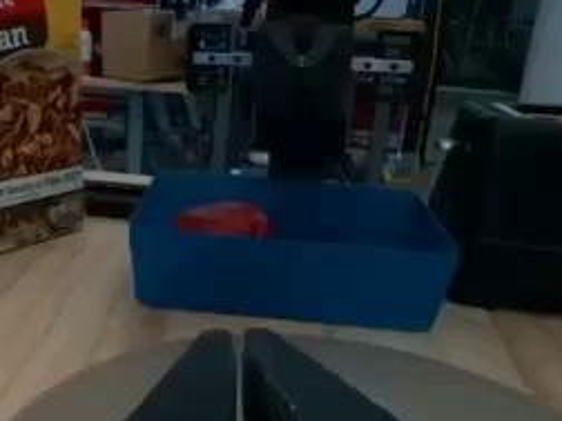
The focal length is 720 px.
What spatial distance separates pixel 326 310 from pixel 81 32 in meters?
0.351

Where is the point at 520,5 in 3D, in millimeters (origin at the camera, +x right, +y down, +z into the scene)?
(1538, -1334, 5018)

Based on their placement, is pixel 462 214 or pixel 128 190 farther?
pixel 128 190

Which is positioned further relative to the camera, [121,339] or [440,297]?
[440,297]

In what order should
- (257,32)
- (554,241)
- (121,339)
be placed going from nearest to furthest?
(121,339)
(257,32)
(554,241)

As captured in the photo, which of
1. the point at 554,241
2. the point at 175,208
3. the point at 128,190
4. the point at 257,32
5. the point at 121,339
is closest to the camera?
the point at 121,339

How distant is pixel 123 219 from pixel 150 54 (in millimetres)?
2145

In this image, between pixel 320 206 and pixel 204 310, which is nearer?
pixel 204 310

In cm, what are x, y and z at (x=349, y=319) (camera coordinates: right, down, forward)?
(5.1, 8.6, 57.6)

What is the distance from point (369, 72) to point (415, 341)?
22.3cm

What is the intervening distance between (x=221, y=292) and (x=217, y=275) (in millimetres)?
16

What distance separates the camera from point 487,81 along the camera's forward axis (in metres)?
5.157

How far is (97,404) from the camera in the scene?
1.377 feet

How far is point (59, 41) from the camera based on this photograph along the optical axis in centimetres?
65.6

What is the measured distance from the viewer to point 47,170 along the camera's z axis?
668 millimetres

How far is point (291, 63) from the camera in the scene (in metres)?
0.534

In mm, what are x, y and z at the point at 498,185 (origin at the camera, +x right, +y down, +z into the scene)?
(172, -19, 612)

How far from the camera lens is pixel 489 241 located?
62.4 cm

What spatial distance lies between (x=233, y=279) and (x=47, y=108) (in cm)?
25.1

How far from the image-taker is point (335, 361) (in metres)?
0.515

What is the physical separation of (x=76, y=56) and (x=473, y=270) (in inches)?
16.08

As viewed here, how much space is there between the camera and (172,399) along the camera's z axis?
0.258 ft

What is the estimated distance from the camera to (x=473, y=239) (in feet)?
2.061
